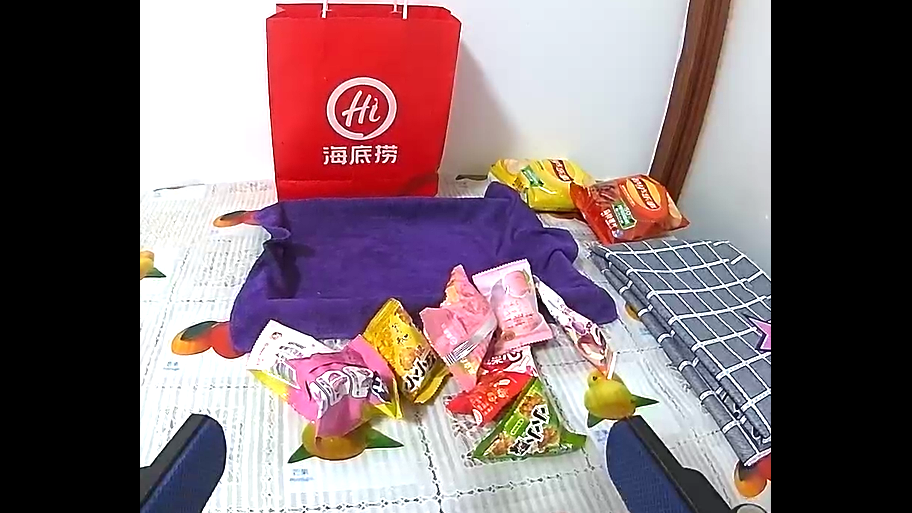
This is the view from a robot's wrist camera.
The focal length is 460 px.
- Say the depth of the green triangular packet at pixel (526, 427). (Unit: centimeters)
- 31 centimeters
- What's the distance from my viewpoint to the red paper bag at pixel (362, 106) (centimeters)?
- 53 centimeters
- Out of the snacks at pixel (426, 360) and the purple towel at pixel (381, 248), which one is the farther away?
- the purple towel
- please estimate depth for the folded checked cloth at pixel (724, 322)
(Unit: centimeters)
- 47 centimeters
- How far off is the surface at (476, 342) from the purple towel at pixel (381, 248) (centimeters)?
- 22 centimeters
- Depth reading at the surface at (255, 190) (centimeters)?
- 65 centimeters
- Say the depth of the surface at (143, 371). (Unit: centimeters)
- 34 centimeters
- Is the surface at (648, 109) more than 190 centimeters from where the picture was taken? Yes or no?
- no
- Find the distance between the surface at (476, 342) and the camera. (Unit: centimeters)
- 38 centimeters
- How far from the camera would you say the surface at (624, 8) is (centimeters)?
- 66 centimeters
